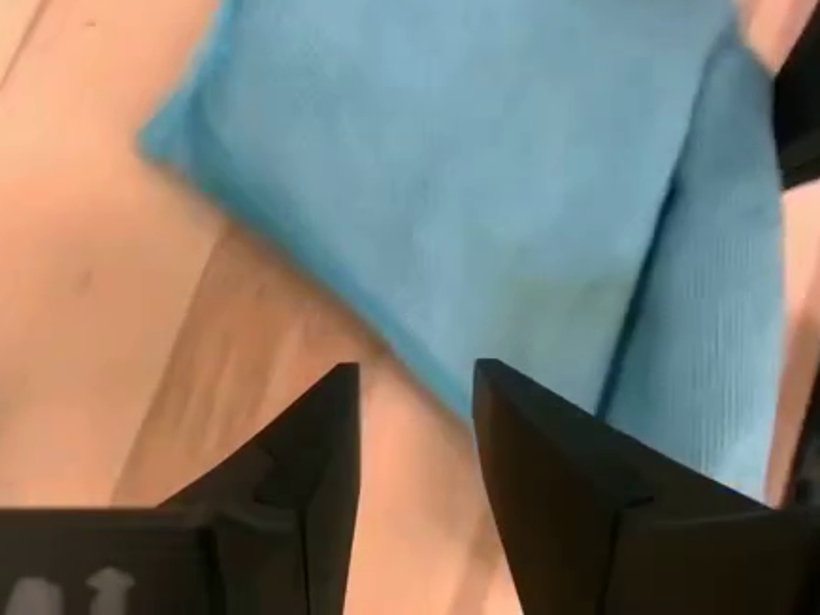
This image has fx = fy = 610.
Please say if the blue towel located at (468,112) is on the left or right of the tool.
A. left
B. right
B
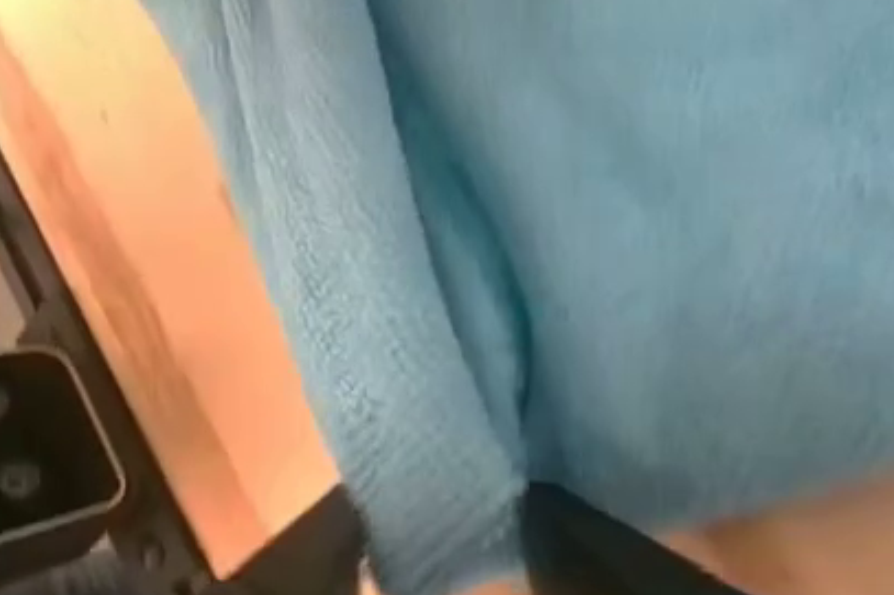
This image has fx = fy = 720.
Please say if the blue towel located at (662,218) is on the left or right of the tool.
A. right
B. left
A
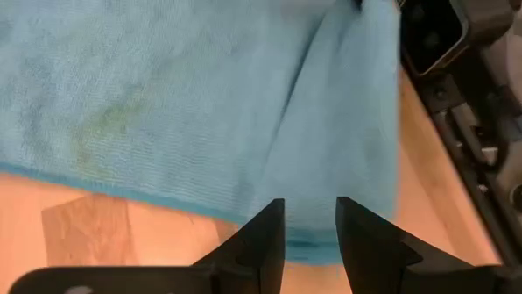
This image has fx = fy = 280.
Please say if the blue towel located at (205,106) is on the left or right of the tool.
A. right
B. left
B
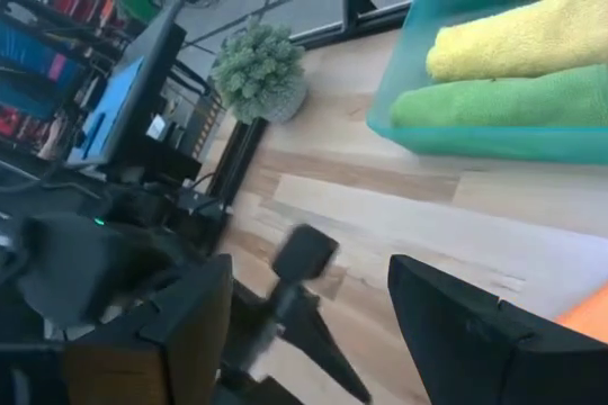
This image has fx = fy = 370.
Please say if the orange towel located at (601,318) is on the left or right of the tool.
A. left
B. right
B
